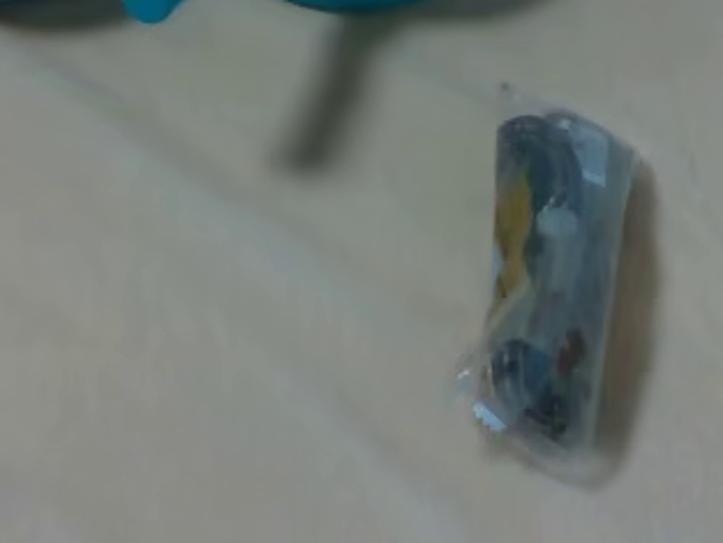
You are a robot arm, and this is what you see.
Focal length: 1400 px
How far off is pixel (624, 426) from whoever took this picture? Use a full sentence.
From the look of it, pixel (624, 426) is 0.435 meters from the camera.
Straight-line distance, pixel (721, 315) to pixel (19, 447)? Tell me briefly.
Straight-line distance, pixel (721, 315) to pixel (19, 447): 0.225 meters.
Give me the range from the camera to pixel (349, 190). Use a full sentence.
The z-distance from the camera to pixel (349, 190) is 0.492 meters.
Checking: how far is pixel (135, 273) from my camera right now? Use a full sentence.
Looking through the camera, pixel (135, 273) is about 0.470 meters away.
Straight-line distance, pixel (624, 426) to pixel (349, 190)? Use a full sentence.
Between pixel (624, 426) and pixel (349, 190), the distance is 0.127 meters.
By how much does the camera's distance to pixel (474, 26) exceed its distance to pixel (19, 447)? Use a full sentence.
From the viewpoint, pixel (474, 26) is farther than pixel (19, 447) by approximately 0.110 meters.
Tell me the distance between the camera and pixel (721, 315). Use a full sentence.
Pixel (721, 315) is at a depth of 0.460 meters.
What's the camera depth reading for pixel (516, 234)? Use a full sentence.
Looking through the camera, pixel (516, 234) is about 0.442 meters away.
